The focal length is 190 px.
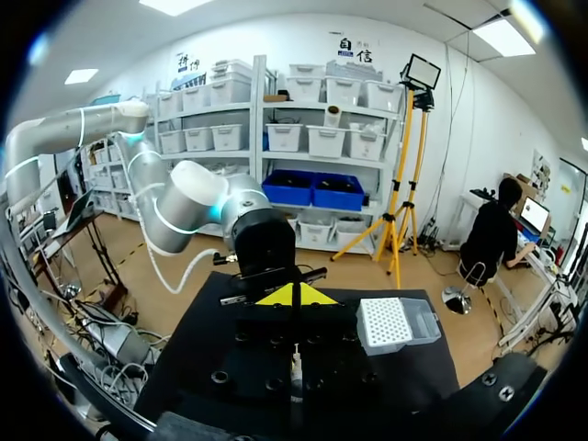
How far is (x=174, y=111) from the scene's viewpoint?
1.422 metres

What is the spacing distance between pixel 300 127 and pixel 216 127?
72.7cm

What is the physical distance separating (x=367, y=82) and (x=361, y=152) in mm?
575

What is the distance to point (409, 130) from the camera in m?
1.154

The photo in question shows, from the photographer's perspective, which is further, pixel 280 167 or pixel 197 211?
pixel 280 167

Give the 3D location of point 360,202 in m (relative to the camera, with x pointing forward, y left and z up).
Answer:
(1.522, -0.509, 0.099)

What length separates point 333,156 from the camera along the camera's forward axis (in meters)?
1.415

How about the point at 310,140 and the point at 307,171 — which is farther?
the point at 307,171

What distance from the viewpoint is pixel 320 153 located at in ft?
4.642

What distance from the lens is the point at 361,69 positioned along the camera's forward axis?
4.898 feet

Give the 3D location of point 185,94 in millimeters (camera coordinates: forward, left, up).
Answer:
(1339, 1066, 1138)

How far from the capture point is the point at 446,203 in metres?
1.935

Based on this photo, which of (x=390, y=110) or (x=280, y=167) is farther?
(x=280, y=167)

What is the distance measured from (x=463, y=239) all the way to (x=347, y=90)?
251.8 cm

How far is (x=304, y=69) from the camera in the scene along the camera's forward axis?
1.249 metres

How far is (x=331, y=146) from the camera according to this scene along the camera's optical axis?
1355mm

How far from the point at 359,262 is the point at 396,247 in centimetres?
45.1

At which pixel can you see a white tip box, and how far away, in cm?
(395, 322), 33.6 cm
